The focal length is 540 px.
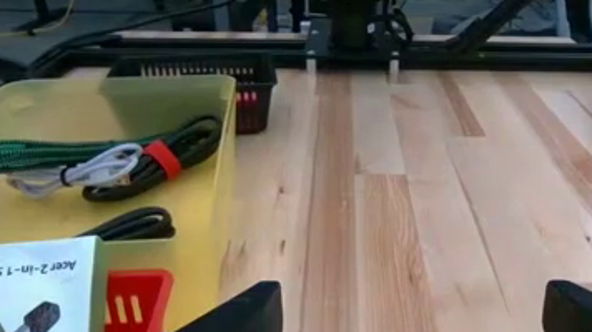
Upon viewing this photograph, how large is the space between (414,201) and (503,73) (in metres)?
0.377

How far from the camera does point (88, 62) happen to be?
0.744m

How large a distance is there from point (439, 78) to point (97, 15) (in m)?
4.250

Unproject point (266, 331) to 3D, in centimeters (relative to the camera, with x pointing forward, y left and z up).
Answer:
(9.3, 0.5, -2.9)

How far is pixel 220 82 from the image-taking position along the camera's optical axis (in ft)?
1.581

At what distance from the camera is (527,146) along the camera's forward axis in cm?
49.8

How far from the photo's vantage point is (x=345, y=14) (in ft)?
2.296

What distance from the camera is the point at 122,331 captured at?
9.74 inches

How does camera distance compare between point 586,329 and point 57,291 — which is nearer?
point 586,329

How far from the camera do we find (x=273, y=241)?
37.4 centimetres

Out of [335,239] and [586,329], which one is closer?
[586,329]

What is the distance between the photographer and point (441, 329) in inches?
11.27

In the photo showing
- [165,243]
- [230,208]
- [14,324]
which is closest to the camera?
[14,324]

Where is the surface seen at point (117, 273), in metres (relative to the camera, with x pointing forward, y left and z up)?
(0.253, 0.080, -0.049)

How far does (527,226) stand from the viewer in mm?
373

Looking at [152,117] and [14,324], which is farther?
[152,117]

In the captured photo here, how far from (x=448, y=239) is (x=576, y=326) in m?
0.288

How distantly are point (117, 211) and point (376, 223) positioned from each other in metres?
0.191

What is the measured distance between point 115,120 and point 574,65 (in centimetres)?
58.3

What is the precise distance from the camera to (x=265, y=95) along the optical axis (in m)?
0.531

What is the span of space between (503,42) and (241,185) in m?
0.495

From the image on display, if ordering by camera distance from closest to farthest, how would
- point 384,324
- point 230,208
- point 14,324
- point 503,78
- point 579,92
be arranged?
point 14,324
point 384,324
point 230,208
point 579,92
point 503,78

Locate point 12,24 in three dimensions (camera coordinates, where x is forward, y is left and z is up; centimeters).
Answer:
(412.3, 194.7, 97.5)
